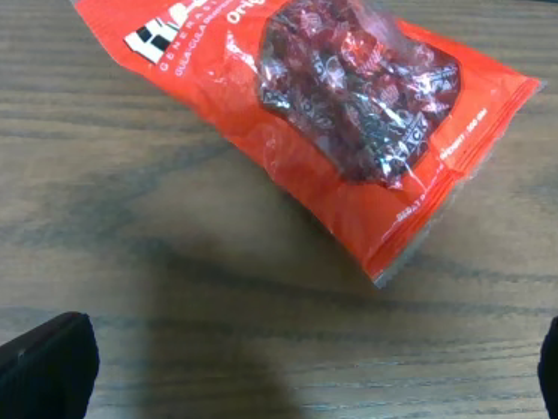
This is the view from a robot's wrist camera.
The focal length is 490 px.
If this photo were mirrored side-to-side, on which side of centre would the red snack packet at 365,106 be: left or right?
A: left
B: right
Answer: A
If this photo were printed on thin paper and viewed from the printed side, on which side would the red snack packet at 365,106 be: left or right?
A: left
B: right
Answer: B
